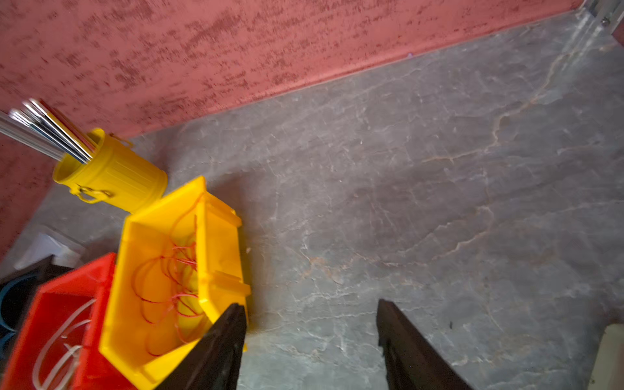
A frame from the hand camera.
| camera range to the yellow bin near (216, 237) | 24.9 centimetres |
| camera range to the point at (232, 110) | 45.7 centimetres |
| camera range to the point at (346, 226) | 26.2 centimetres |
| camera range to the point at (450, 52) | 32.8 centimetres |
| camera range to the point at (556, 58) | 26.7 centimetres |
